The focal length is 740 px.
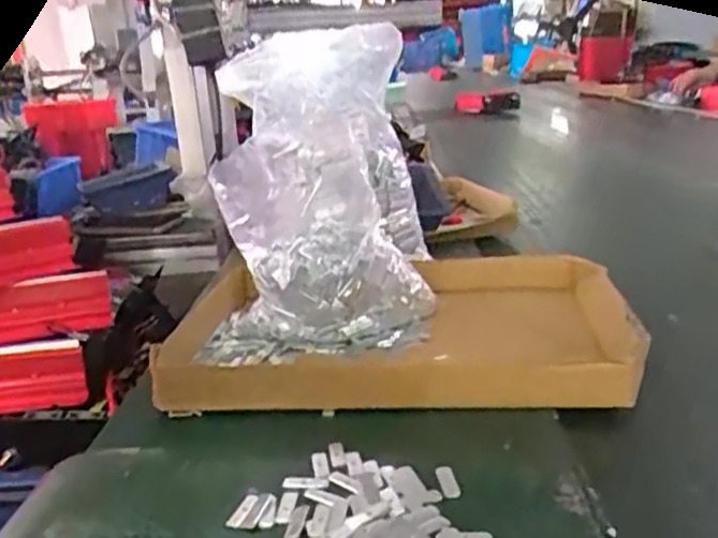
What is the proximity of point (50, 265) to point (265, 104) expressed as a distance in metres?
0.30

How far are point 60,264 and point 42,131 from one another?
502 millimetres

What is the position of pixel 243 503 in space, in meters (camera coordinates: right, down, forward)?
(-0.060, 0.120, 0.378)

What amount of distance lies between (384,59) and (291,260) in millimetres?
184

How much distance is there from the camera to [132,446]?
0.45 meters

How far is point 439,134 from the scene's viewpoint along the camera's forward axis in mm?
1764

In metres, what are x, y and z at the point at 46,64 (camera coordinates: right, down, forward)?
(-1.012, -0.663, 2.384)

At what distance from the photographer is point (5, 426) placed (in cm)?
70.1

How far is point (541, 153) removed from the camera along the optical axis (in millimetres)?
1501

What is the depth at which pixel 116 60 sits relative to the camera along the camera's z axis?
222.9 cm

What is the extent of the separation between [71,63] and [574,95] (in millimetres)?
1532

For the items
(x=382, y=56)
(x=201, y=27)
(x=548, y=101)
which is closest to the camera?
(x=382, y=56)

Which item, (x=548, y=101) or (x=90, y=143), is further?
(x=548, y=101)

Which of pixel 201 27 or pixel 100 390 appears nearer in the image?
pixel 100 390

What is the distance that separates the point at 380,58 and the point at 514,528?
38.3 cm

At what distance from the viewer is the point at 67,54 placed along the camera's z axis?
2.37 metres

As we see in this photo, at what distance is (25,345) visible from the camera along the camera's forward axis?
0.74 metres

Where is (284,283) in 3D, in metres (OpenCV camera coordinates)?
(-0.053, 0.010, 0.524)

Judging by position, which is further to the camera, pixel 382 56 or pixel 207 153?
pixel 207 153

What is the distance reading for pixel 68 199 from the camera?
1.06 meters

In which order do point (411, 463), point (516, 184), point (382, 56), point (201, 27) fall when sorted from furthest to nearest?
point (516, 184), point (201, 27), point (382, 56), point (411, 463)

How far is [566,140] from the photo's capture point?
200.4 centimetres

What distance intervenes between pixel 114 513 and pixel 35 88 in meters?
2.33
